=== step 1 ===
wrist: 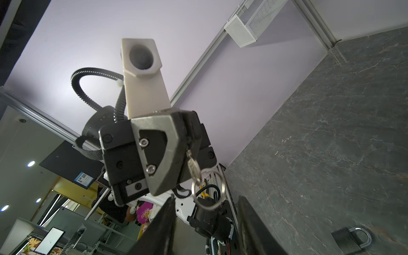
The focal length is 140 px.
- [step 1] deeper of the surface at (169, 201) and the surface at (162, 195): the surface at (162, 195)
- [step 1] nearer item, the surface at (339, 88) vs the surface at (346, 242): the surface at (346, 242)
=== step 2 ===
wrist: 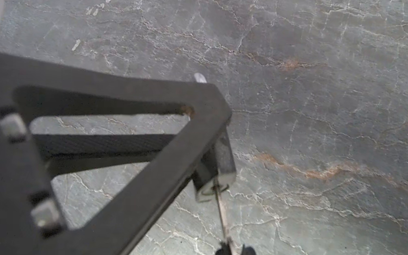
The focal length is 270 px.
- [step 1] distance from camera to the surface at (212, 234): 38.7 centimetres
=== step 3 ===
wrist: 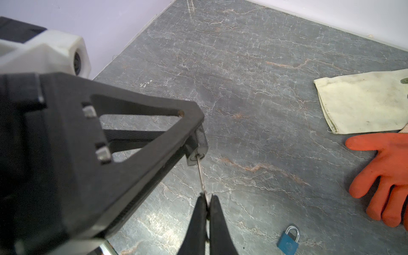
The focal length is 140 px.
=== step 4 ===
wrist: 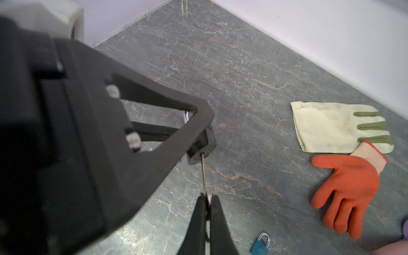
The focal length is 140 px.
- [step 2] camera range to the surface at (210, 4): 33.3 centimetres
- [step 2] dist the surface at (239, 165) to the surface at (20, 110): 22.5 centimetres
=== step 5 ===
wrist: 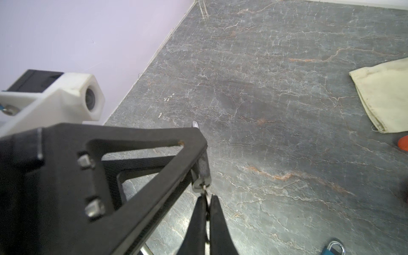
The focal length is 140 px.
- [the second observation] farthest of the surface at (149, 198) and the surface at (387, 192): the surface at (387, 192)
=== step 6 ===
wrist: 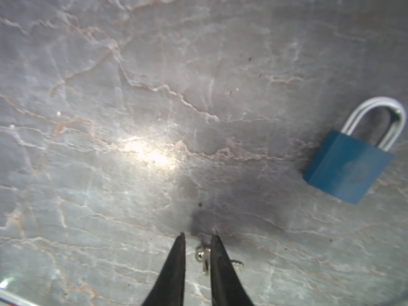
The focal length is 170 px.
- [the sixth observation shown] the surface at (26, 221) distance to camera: 11.8 centimetres
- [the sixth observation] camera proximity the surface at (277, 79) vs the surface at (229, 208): the surface at (277, 79)
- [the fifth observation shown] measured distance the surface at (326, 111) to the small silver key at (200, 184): 32.0 centimetres
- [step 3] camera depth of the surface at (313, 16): 42.5 centimetres
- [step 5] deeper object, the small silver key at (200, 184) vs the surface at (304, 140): the surface at (304, 140)
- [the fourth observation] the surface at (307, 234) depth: 27.7 centimetres
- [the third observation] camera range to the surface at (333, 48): 37.5 centimetres
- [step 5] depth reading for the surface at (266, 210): 26.3 centimetres
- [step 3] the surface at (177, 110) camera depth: 9.6 centimetres
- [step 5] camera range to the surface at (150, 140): 8.6 centimetres
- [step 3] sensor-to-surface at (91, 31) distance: 40.0 centimetres
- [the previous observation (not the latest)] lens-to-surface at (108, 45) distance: 41.6 centimetres
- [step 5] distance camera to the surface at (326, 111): 29.1 centimetres
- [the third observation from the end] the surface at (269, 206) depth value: 29.0 centimetres
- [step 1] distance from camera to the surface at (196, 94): 63.6 centimetres
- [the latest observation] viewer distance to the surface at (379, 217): 9.1 centimetres
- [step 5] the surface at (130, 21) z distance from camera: 44.0 centimetres
